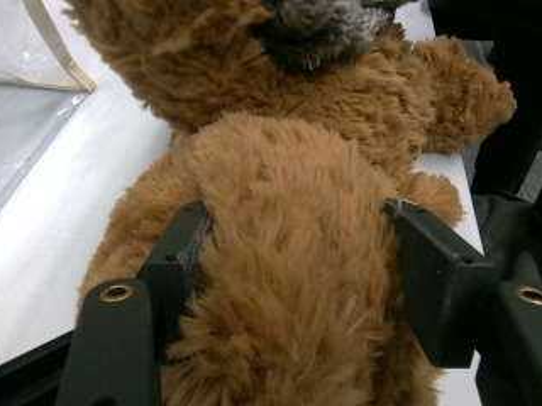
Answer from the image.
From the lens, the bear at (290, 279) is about 3 inches away.
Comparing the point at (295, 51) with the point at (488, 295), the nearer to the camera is the point at (488, 295).
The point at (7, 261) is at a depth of 8 inches.
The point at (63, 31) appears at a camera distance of 14 inches.
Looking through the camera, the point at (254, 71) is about 6 inches away.
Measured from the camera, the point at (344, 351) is 3 inches away.
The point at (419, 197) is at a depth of 7 inches.
